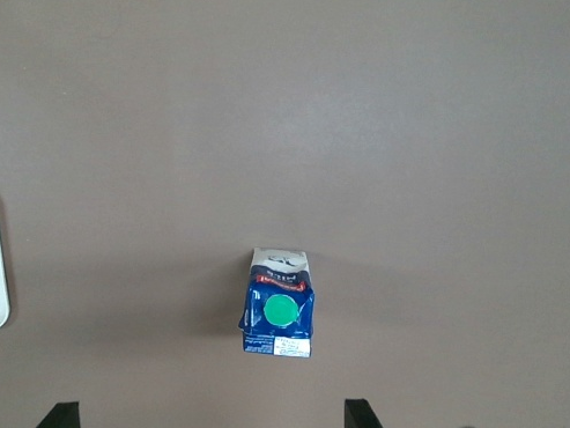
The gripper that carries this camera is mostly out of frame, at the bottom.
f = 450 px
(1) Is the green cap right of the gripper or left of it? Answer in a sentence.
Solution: In this image, the green cap sits on the gripper's right.
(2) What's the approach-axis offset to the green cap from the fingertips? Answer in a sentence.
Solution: To be level with the green cap, the gripper must still advance 0.290 m.
